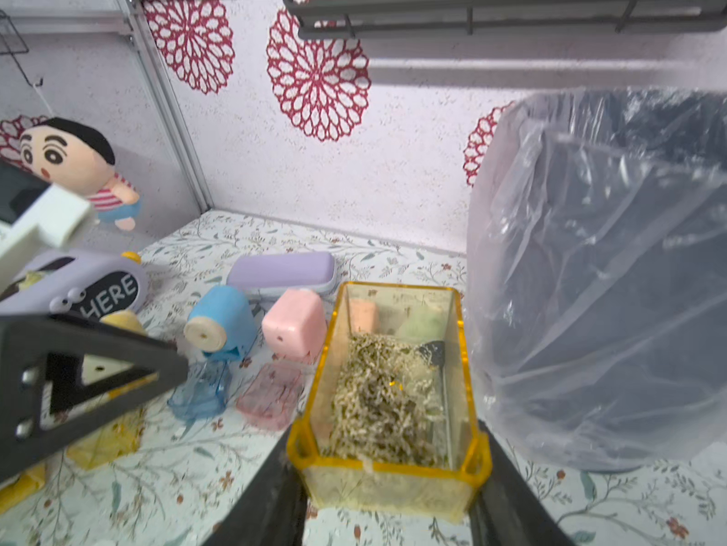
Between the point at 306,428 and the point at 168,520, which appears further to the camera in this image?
the point at 168,520

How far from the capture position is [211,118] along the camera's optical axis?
0.708 m

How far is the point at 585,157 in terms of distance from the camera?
6.26 inches

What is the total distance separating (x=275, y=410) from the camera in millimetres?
376

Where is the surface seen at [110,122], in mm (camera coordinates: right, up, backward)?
(-497, 277, -646)

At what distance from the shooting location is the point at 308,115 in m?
0.606

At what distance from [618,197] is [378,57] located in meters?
0.465

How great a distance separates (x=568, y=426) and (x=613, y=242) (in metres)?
0.155

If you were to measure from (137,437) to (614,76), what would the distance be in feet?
2.374

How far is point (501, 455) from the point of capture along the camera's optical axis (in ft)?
0.251

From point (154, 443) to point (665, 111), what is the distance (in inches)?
24.02

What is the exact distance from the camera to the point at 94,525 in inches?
12.12

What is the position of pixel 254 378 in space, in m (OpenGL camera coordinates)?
(-0.140, -0.128, -0.414)

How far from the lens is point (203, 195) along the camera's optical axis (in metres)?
0.836

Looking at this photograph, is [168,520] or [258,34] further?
[258,34]

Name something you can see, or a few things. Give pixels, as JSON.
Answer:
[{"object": "clear yellow pencil sharpener tray", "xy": [389, 379]}]

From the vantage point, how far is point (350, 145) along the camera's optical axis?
60.3 cm

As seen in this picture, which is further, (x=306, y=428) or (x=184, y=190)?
(x=184, y=190)
